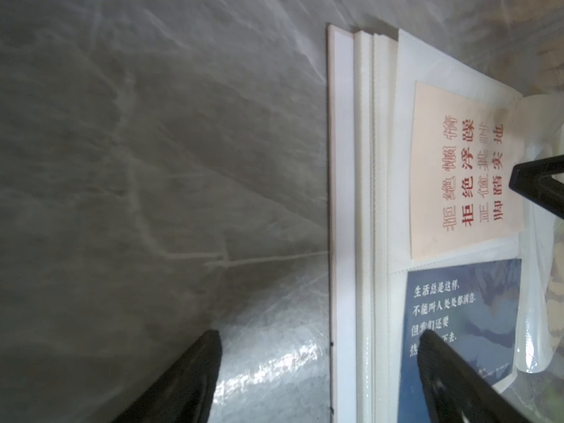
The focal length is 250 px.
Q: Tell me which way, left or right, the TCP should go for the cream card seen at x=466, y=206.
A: The cream card seen at x=466, y=206? right.
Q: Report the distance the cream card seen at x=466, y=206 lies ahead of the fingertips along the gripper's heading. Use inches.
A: 3.3 in forward.
